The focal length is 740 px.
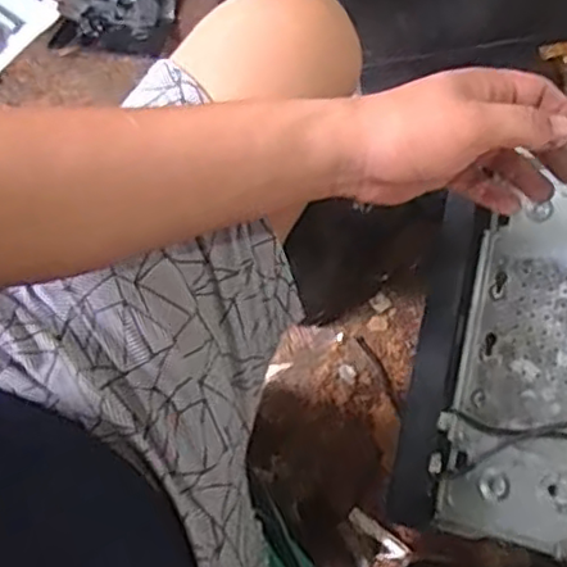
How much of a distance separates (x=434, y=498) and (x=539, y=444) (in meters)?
0.08

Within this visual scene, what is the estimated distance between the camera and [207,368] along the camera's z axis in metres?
0.47

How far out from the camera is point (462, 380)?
53.1cm

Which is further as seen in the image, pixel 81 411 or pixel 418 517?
pixel 418 517

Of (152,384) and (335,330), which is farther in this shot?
(335,330)

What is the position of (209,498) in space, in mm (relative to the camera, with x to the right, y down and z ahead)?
(-40, 123, 468)

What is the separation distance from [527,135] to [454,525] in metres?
0.29

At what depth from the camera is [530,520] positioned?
49.6cm

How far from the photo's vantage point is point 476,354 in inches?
20.80

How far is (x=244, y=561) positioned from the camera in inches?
18.77

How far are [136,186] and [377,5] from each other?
472 millimetres

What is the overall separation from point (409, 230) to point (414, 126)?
54.9 cm

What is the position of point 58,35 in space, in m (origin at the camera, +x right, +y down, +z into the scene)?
(-0.285, -0.319, 0.963)

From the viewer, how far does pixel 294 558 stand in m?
0.57

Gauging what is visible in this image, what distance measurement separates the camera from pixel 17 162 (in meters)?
0.34

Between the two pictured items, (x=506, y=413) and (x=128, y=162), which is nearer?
(x=128, y=162)

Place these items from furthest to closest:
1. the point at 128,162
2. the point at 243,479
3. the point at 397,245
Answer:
the point at 397,245 > the point at 243,479 > the point at 128,162

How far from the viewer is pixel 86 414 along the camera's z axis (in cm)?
44.3

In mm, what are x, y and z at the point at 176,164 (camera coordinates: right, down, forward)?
(-50, -57, 357)

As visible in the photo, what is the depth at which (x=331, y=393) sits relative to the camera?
35.12 inches

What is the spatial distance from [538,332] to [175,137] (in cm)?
29.5

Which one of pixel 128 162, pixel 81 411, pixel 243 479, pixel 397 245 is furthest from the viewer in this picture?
pixel 397 245

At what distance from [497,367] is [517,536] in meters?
0.11
